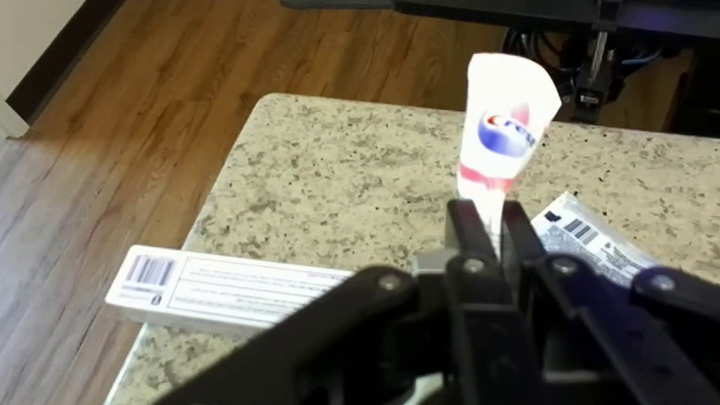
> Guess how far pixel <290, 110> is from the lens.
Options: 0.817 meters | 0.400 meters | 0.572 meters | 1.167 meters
0.400 meters
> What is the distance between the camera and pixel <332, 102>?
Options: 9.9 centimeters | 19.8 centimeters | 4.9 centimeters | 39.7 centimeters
39.7 centimeters
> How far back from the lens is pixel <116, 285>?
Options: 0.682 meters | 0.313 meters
0.313 meters
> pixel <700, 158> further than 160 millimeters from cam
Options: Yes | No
Yes
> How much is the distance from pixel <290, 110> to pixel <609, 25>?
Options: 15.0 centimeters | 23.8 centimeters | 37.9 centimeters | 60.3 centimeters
23.8 centimeters
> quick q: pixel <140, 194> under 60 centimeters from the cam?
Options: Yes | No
No
